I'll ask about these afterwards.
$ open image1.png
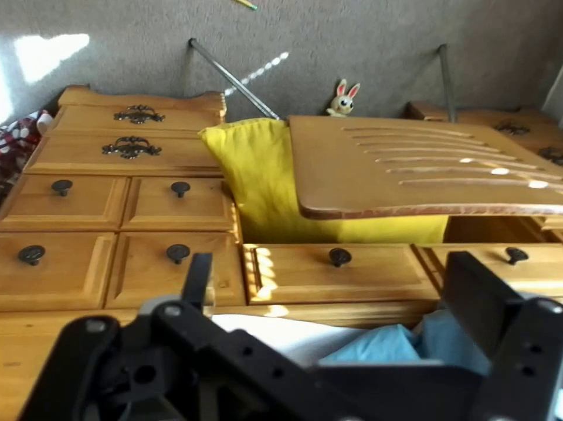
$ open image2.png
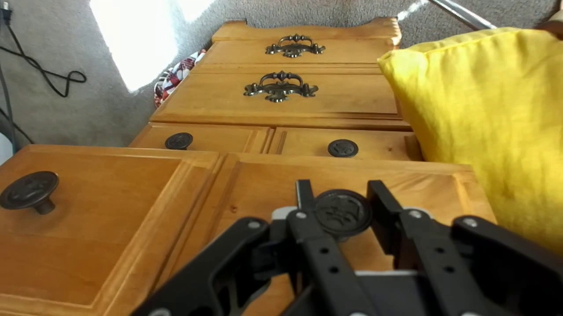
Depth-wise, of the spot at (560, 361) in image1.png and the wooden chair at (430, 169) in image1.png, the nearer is the spot at (560, 361) in image1.png.
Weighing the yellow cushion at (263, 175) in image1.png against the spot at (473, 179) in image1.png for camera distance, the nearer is the spot at (473, 179) in image1.png.
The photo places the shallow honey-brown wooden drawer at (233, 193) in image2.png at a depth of 0.210 meters.
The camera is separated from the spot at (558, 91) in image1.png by 1.195 meters.
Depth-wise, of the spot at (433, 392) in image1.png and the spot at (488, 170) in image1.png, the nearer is the spot at (433, 392) in image1.png.
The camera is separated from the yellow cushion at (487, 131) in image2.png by 0.277 meters.
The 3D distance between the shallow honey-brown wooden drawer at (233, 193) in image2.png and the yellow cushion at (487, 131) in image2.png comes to 0.224 meters.
